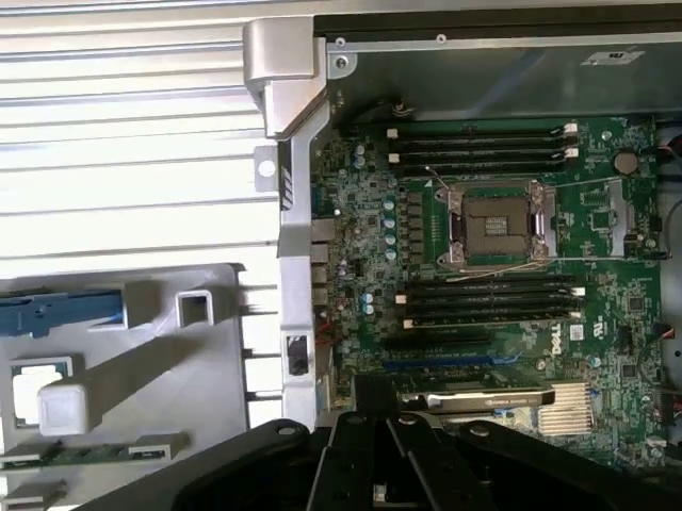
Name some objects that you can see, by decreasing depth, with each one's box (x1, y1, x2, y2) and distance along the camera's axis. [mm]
CPU socket: [435, 180, 556, 271]; 358 mm
green motherboard: [312, 118, 665, 469]; 357 mm
black RAM slot: [390, 160, 567, 178]; 357 mm
black RAM slot: [391, 151, 566, 168]; 356 mm
black RAM slot: [389, 137, 579, 153]; 356 mm
black RAM slot: [406, 273, 578, 290]; 354 mm
black RAM slot: [405, 283, 571, 303]; 351 mm
black RAM slot: [406, 293, 577, 314]; 351 mm
black RAM slot: [394, 126, 565, 142]; 350 mm
black RAM slot: [404, 300, 583, 319]; 350 mm
black RAM slot: [404, 309, 572, 330]; 348 mm
white plastic block: [38, 383, 101, 436]; 233 mm

